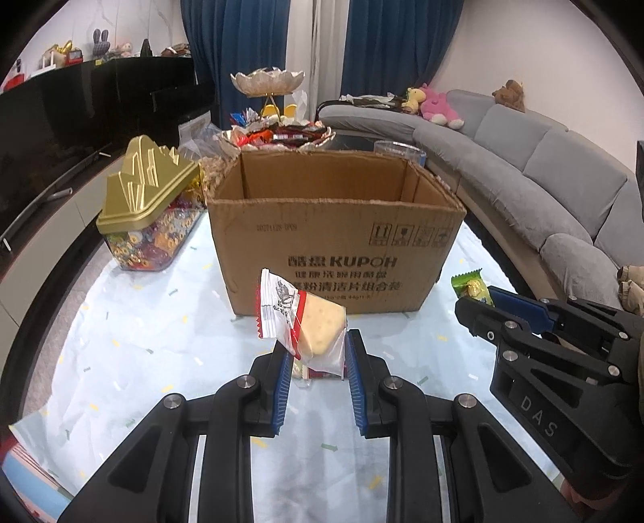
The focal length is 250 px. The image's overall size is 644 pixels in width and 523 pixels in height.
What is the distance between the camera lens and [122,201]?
25.4cm

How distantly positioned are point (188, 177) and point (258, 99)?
7.635 feet

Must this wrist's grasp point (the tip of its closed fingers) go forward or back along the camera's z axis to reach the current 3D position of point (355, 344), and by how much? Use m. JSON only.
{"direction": "back", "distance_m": 0.025}

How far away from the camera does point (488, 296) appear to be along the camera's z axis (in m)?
0.132

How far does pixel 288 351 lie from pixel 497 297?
13.4cm

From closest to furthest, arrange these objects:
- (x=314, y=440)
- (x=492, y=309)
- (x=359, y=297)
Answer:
(x=492, y=309), (x=314, y=440), (x=359, y=297)

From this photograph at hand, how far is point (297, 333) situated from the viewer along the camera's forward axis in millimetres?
114

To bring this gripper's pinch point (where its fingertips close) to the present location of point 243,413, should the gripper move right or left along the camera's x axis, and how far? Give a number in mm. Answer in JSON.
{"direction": "left", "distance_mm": 24}

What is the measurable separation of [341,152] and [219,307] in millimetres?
252

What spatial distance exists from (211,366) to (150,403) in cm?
8.6

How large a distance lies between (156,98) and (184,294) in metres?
1.639

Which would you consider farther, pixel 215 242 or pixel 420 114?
pixel 420 114

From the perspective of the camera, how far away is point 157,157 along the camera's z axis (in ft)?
0.990

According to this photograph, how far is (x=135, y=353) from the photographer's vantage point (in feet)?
0.748

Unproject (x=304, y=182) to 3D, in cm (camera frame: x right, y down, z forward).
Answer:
(-1.9, -12.3, 31.8)

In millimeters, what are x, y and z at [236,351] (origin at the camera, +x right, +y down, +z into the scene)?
(-90, 85, 250)

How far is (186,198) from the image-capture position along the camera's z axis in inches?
14.83

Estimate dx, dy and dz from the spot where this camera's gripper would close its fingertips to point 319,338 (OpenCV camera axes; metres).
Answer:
(0.000, -0.004, -0.015)

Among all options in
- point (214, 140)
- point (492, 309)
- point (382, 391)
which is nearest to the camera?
point (382, 391)

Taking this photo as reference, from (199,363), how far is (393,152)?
413mm

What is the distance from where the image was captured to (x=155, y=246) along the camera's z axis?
1.017ft

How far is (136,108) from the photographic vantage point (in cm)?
101.7

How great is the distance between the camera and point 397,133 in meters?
1.665

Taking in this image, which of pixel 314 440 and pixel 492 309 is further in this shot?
pixel 314 440

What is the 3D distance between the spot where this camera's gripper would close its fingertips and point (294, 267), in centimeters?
11.0

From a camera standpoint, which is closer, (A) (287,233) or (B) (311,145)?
(A) (287,233)

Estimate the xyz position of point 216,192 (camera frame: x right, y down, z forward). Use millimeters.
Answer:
(-92, -73, 201)
